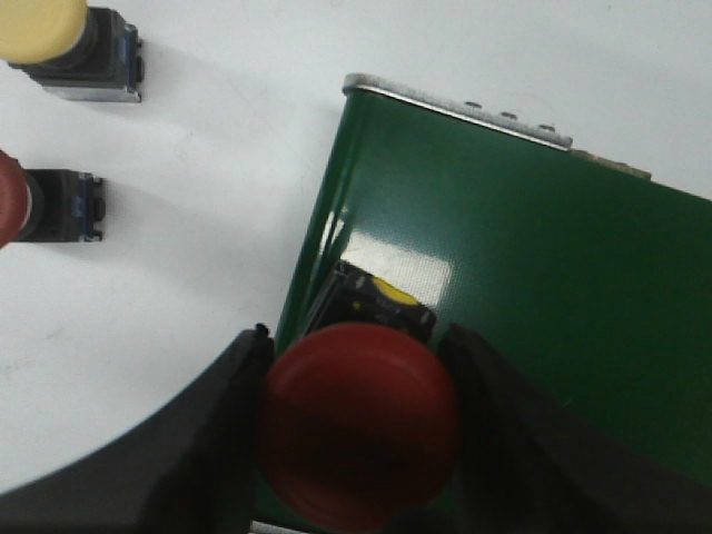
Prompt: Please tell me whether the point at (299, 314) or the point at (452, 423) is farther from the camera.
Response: The point at (299, 314).

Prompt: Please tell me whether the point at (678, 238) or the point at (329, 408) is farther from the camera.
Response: The point at (678, 238).

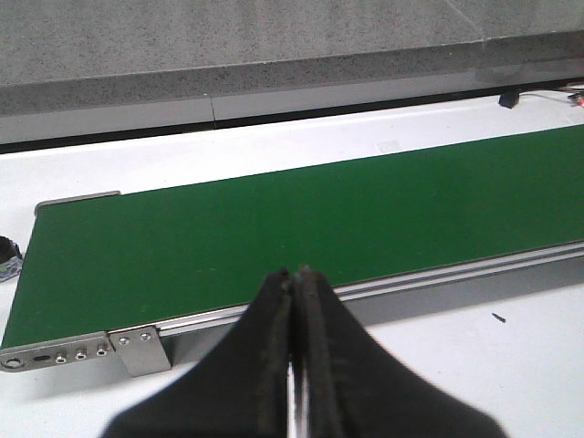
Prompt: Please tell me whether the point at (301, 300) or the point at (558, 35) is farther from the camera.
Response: The point at (558, 35).

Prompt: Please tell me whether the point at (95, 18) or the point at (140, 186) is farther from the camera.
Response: The point at (95, 18).

